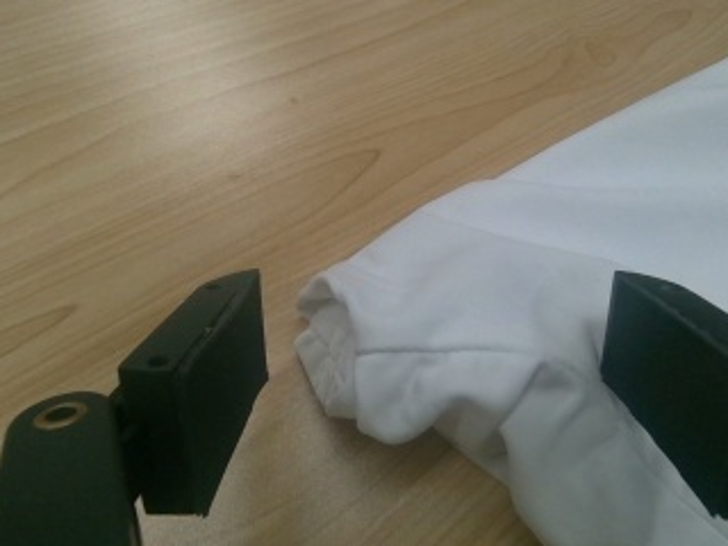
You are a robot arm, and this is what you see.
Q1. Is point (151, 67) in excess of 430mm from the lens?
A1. no

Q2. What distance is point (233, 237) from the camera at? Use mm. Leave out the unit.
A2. 144

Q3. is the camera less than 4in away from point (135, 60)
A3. no

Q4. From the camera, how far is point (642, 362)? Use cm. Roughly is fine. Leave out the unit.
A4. 8

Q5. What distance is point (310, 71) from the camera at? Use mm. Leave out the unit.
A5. 181

